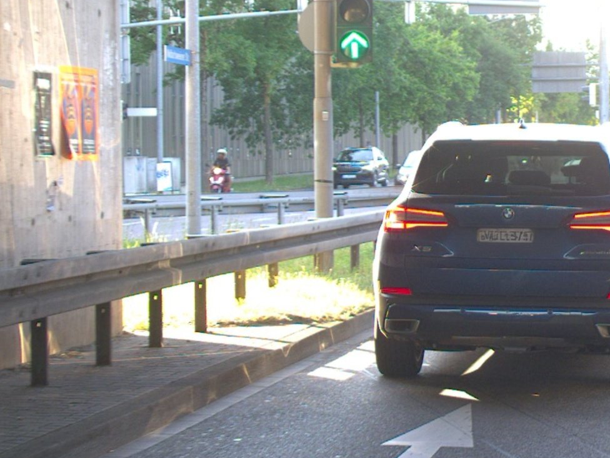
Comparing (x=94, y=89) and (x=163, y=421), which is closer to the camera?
(x=163, y=421)

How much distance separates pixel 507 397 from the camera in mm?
13717

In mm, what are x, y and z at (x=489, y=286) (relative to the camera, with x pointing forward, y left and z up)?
(13450, -1159, -362)

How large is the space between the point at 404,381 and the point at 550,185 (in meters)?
1.69

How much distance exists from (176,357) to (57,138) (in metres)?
1.70

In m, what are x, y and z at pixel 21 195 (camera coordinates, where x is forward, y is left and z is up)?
(13.85, 1.82, 0.22)

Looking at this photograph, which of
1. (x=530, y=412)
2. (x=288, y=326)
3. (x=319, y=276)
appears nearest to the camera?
(x=530, y=412)

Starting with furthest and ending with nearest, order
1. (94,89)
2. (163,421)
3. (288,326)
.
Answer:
(288,326) → (94,89) → (163,421)

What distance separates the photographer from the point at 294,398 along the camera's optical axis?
13.6 m

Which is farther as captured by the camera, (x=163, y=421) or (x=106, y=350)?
(x=106, y=350)

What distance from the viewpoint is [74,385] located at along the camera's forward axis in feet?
42.4

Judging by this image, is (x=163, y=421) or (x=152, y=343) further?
(x=152, y=343)

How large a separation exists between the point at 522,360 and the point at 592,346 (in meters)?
0.64

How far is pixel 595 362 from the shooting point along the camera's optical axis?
45.5ft

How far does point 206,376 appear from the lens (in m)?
13.4

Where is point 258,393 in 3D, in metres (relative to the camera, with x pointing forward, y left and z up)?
(13.79, 0.30, -1.05)

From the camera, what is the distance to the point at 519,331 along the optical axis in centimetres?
1330

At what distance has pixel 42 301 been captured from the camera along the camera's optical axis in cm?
1152

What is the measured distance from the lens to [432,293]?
534 inches

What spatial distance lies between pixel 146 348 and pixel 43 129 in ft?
6.64

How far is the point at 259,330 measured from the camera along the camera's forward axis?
16961mm

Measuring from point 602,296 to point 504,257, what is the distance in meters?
0.66

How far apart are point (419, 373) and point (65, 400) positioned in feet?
9.73
